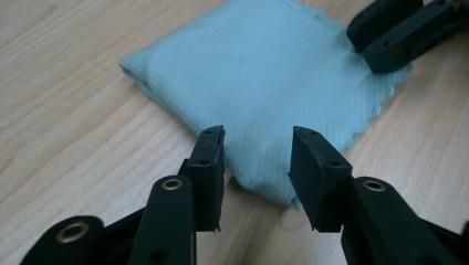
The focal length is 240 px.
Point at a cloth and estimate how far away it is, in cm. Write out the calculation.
Location: (266, 71)
Edges: (199, 16), (350, 145)
Apparent span = √((350 - 199)² + (145 - 16)²) = 199 px
Real span ≈ 12.3 cm
Distance = focal length · real span / apparent span = 240 · 12.3 / 199 = 14.8 cm
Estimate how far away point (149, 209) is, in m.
0.059
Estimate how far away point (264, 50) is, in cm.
15.3
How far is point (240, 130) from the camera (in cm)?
10.8
